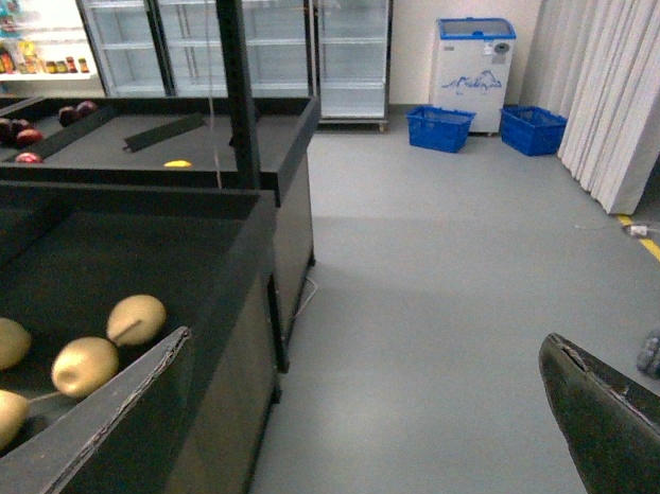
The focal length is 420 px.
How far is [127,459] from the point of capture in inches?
2.90

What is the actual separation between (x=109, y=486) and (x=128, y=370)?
0.02 metres

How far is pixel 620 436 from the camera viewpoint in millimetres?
75

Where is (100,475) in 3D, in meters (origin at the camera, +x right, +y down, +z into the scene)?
(-0.037, 0.037, 0.067)

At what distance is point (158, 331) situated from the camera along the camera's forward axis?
0.70 metres

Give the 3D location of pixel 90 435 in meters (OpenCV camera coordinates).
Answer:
(-0.038, 0.030, 0.066)

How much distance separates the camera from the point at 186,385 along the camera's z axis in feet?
0.31

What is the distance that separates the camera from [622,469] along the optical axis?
75 millimetres

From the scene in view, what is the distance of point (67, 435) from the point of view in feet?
0.22

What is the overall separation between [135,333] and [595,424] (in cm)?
69.7

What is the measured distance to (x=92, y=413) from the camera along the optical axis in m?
0.07

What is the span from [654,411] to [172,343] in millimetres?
91

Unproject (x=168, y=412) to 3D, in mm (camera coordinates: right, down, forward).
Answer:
(-33, 34, 86)

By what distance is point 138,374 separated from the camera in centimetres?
8.0

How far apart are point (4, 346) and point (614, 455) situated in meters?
0.78

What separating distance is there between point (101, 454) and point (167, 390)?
0.064 feet

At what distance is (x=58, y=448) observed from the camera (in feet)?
0.21
